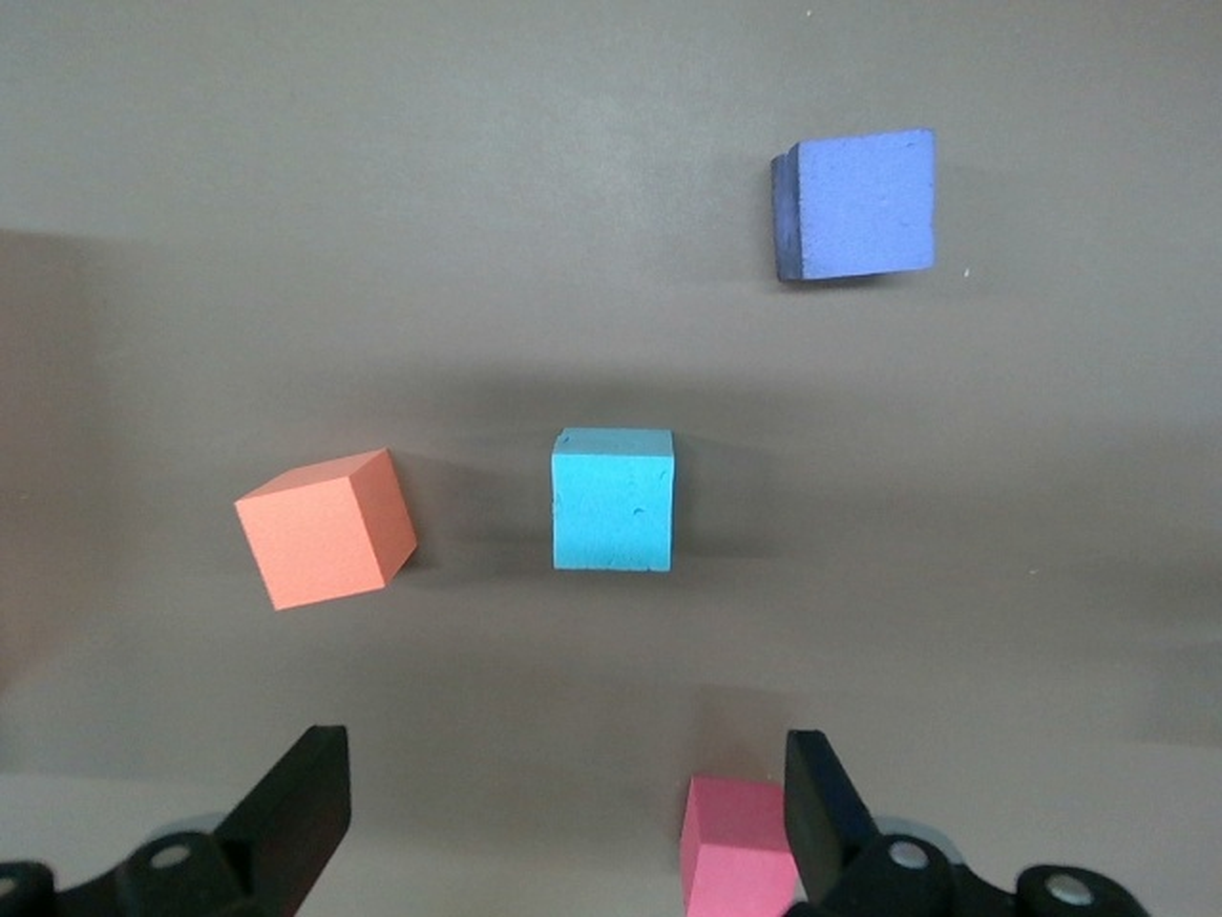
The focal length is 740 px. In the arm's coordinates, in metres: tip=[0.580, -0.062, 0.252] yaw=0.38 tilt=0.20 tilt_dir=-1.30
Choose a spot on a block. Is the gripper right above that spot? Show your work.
Block: pixel (329, 524)
Where the gripper would land: (603, 478)
Gap right in the image: about -0.134 m
Gap up in the image: about -0.021 m
Image right, in the arm's axes = (cos(yaw), sin(yaw)) = (cos(0.38), sin(0.38)) = (0.929, 0.371)
Image up, in the arm's axes = (-sin(yaw), cos(yaw)) = (-0.371, 0.929)
Move = gap right * image right + gap up * image up = -0.134 * (0.929, 0.371) + (-0.021) * (-0.371, 0.929) = (-0.117, -0.069) m
Target = tip + move = (0.580, -0.062) + (-0.117, -0.069) = (0.463, -0.131) m
Length of the move = sqrt((-0.117)^2 + (-0.069)^2) = 0.136 m
Lined up (within 0.02 m)? 0.136 >= 0.02, so no
